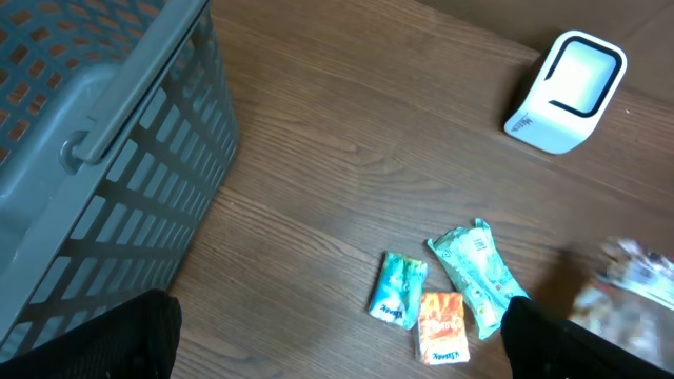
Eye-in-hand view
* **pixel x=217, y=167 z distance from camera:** 0.36 m
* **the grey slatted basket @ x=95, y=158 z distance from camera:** 0.15 m
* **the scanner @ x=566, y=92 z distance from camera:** 0.41 m
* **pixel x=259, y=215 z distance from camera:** 0.43 m
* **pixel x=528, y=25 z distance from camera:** 0.48 m
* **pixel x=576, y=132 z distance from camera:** 0.41 m
